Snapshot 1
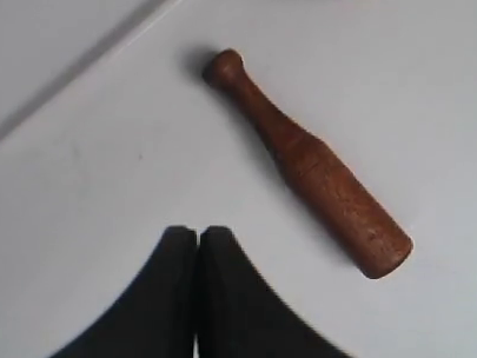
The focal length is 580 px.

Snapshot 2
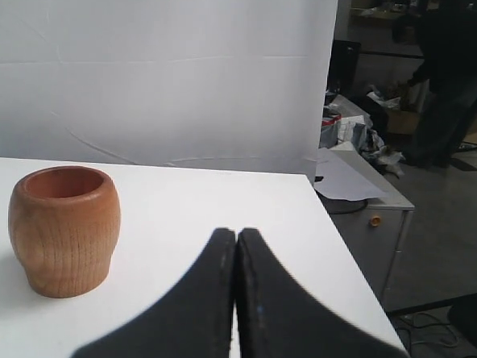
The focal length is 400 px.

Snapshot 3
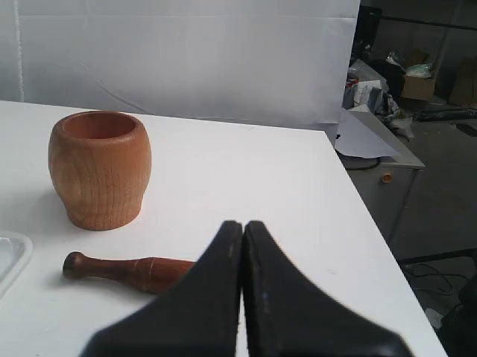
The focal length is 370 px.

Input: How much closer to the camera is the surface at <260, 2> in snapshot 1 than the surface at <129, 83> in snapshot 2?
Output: 402mm
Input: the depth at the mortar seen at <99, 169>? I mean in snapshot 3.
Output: 363mm
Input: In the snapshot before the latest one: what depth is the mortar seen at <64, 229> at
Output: 364mm
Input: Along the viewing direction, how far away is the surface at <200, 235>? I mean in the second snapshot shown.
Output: 534mm
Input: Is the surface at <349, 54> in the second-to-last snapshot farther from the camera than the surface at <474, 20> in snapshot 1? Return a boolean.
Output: true
